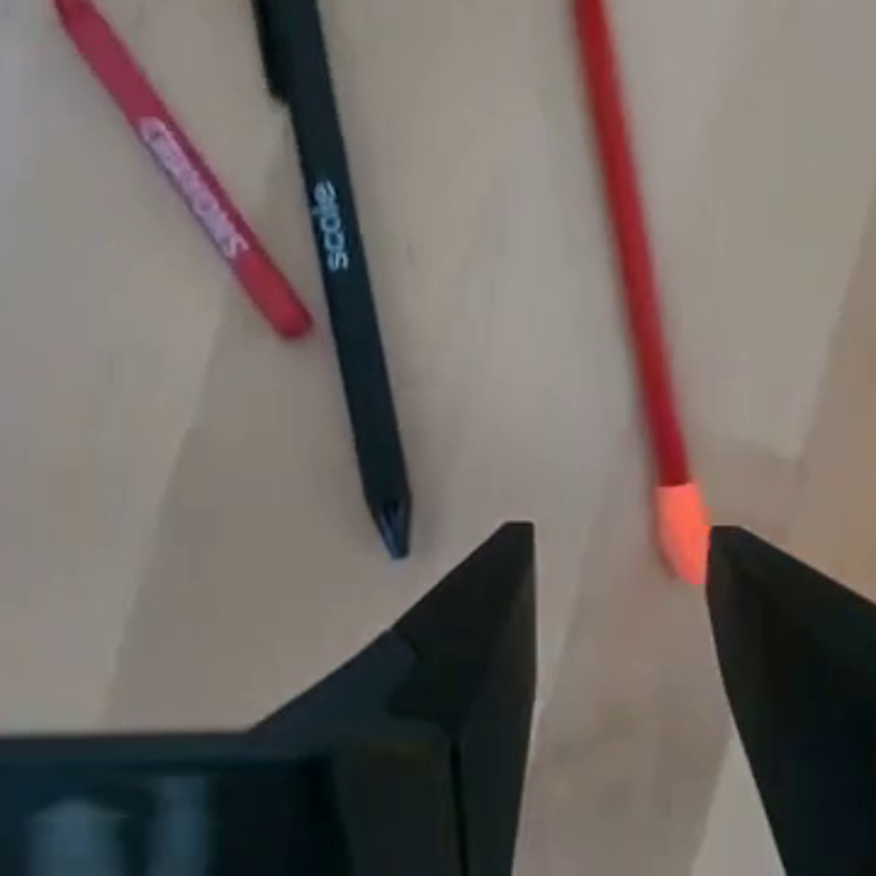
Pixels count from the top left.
Move the end effector until it points at the black pen at [334, 256] — how far in each direction, sideways and vertical?
left: 2.2 inches; up: 1.2 inches
Move the end effector until it points at the red pencil at [633, 264] — how far in each direction, sideways and vertical?
right: 0.3 inches; up: 1.1 inches
Move the end effector until it points at the short red stick at [176, 159] — how far in each direction, sideways and vertical?
left: 3.5 inches; up: 2.0 inches
